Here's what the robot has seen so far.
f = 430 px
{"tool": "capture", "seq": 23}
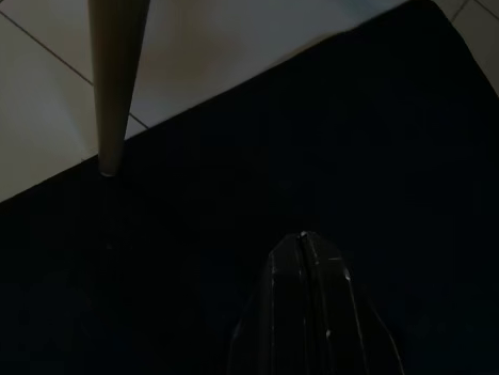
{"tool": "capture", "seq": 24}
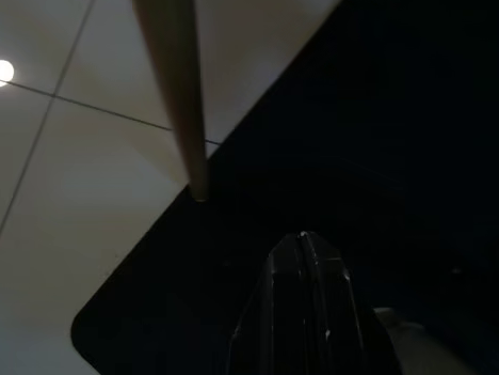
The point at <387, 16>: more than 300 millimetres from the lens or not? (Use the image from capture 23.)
yes
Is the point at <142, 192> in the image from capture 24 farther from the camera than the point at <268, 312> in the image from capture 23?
yes
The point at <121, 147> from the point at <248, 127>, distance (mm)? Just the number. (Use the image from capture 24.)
202
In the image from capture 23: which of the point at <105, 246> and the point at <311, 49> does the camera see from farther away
point at <311, 49>
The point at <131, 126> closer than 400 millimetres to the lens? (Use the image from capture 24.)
no
